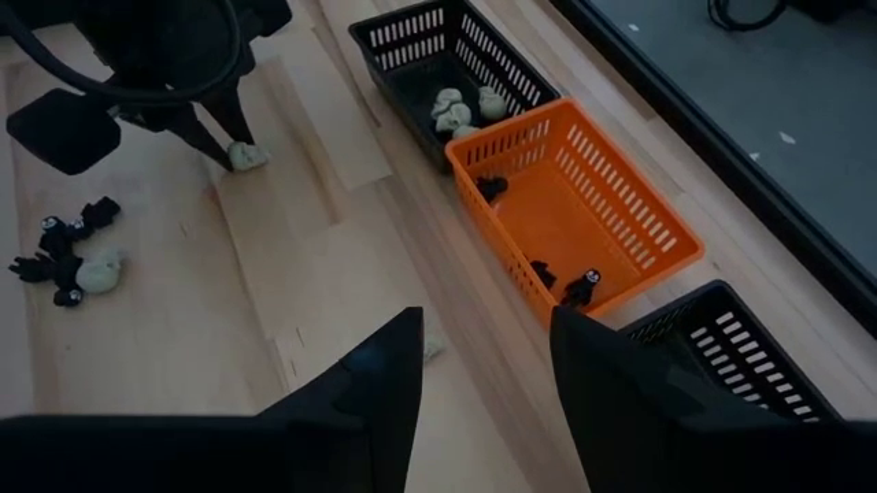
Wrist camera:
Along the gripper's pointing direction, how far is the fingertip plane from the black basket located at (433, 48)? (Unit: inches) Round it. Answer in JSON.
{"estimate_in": 15}
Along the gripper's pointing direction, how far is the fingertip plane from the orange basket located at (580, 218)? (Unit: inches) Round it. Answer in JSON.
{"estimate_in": 10}
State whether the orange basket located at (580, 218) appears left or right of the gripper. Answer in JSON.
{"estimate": "right"}
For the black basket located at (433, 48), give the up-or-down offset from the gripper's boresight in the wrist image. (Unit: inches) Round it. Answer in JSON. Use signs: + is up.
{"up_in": 3}
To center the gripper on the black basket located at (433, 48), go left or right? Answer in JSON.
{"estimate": "left"}
